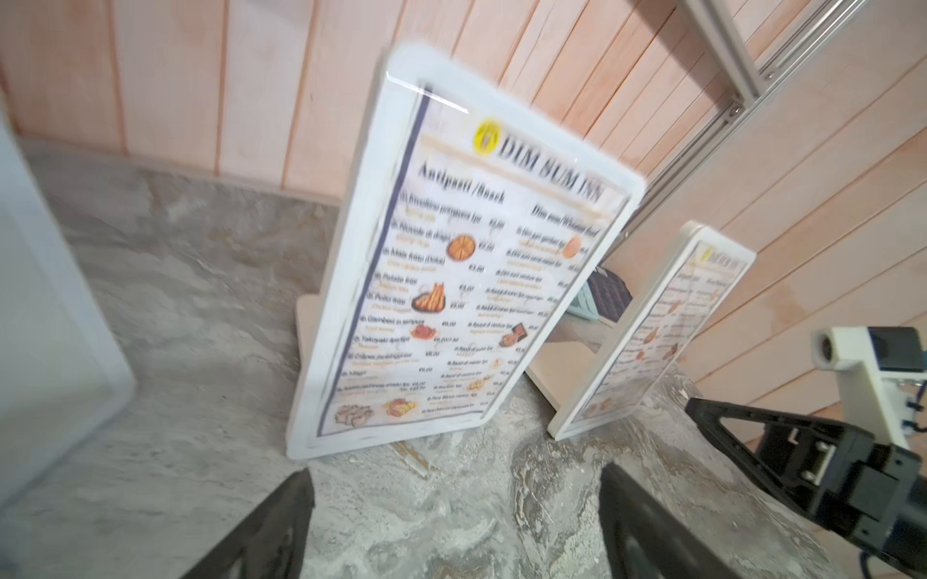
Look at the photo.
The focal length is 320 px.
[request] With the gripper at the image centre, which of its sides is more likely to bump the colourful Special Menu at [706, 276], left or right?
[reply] Right
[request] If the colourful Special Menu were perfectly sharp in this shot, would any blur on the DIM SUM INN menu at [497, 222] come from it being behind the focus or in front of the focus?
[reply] In front of the focus
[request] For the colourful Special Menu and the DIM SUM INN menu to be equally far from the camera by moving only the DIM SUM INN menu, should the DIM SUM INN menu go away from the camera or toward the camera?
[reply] Away from the camera
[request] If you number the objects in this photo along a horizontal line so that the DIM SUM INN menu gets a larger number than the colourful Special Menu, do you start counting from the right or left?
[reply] Right
